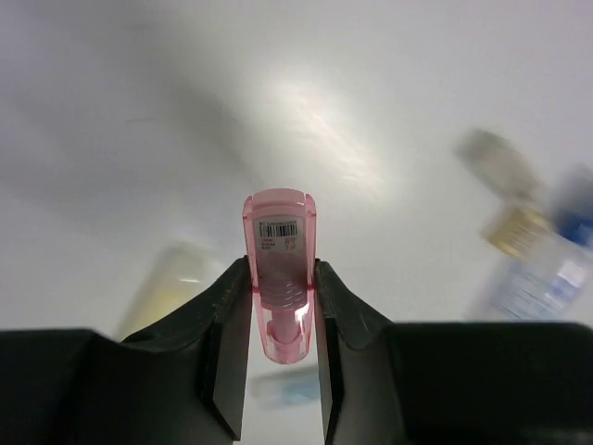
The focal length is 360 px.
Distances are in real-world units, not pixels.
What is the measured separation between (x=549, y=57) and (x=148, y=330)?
223 mm

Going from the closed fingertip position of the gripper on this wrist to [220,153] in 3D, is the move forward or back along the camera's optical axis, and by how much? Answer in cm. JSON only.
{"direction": "forward", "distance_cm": 2.7}

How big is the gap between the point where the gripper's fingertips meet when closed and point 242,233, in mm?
56

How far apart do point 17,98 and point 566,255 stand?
33.5 centimetres

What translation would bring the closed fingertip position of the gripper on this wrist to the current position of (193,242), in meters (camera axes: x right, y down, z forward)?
(-0.051, -0.008, 0.046)

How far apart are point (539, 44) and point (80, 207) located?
0.243 m

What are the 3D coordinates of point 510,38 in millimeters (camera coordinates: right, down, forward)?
(104, -91, 178)

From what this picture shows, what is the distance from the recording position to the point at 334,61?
0.549 feet

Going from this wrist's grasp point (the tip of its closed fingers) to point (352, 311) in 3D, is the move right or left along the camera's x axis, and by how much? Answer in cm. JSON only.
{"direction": "right", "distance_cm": 2.0}

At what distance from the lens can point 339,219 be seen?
0.206 metres

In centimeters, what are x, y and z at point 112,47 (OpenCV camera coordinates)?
(-7.7, -7.2, 14.8)

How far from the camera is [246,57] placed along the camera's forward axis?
15.9 cm

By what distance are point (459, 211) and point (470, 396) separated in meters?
0.208

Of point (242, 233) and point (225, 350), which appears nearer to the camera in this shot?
point (225, 350)

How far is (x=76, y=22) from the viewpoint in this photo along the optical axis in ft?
0.466

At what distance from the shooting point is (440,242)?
0.228m

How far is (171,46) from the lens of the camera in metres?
0.152

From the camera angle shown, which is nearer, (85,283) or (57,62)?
(57,62)

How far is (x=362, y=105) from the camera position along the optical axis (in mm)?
179

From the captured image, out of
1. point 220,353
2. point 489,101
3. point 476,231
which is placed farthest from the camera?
point 476,231

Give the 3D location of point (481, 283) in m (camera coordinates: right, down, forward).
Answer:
(0.127, 0.042, 0.252)

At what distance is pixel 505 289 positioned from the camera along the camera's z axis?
0.854 ft

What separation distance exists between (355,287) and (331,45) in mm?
141

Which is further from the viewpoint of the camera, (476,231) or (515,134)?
(476,231)

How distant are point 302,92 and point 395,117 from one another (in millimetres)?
50

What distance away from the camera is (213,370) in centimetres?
7.4

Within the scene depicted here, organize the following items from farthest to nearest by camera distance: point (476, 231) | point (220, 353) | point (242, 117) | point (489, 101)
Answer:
point (476, 231), point (489, 101), point (242, 117), point (220, 353)
